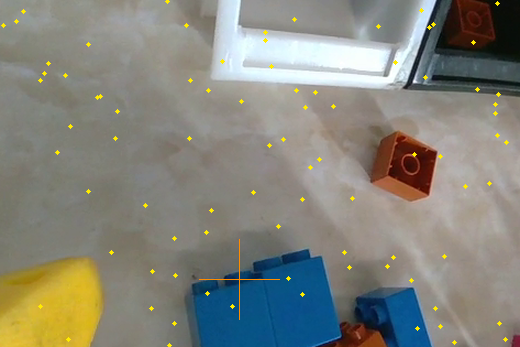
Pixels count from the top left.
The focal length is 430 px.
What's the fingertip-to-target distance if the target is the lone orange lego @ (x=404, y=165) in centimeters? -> 18.7
